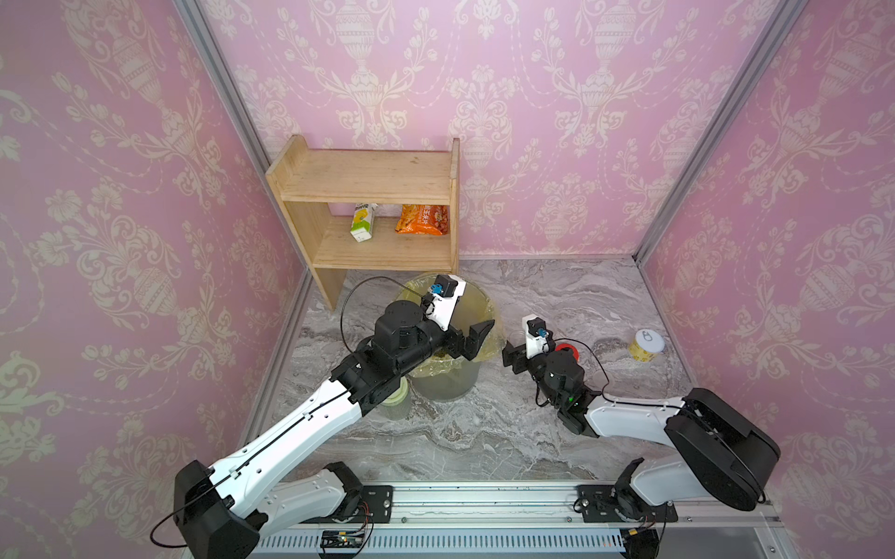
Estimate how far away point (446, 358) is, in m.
0.682
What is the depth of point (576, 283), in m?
1.165
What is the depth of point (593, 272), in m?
1.197
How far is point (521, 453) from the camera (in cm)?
82.2
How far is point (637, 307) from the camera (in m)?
1.100
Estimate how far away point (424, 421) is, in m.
0.872
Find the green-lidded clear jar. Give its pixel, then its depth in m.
(397, 406), 0.763 m
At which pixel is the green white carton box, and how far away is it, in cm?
(361, 228), 94.1 cm
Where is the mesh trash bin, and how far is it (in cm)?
(444, 375), 67.6 cm
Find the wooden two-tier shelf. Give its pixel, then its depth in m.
(324, 242), 0.979 m
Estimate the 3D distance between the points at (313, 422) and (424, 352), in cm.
19.5
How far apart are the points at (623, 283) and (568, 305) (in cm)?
21.7
